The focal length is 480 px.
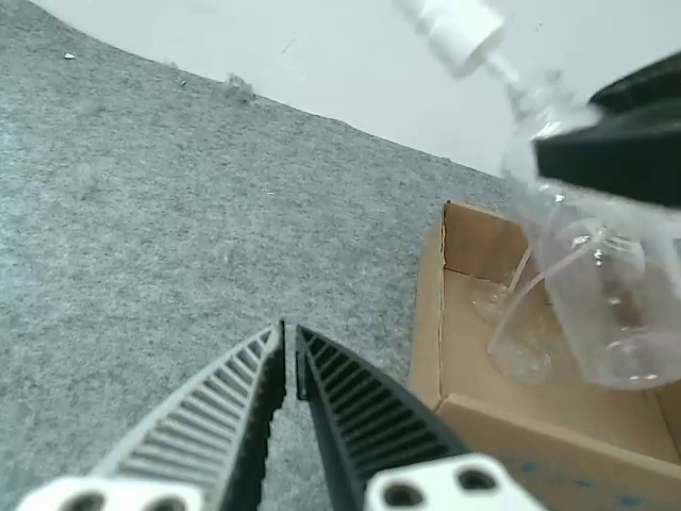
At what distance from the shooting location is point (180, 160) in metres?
0.36

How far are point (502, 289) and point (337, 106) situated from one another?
0.24 metres

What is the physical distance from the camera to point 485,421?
0.599 ft

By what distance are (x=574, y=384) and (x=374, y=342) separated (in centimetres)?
11.7

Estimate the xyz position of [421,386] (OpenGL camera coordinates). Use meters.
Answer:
(0.038, -0.059, -0.221)

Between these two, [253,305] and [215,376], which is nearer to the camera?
[215,376]

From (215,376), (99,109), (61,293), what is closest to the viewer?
(215,376)

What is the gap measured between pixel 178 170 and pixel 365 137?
0.602 ft

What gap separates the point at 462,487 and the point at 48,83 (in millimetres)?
453

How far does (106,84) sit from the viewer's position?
0.42 meters

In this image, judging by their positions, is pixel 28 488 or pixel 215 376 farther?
pixel 28 488

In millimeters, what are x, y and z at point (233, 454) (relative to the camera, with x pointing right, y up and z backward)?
(-18, -34, -83)

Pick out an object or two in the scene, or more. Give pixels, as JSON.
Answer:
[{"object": "held bottle", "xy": [607, 310]}]

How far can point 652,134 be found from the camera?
10.3cm

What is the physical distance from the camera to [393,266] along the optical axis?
320 mm

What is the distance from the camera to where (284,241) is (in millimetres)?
313

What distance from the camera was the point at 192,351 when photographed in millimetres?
235

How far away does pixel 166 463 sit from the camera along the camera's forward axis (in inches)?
3.15
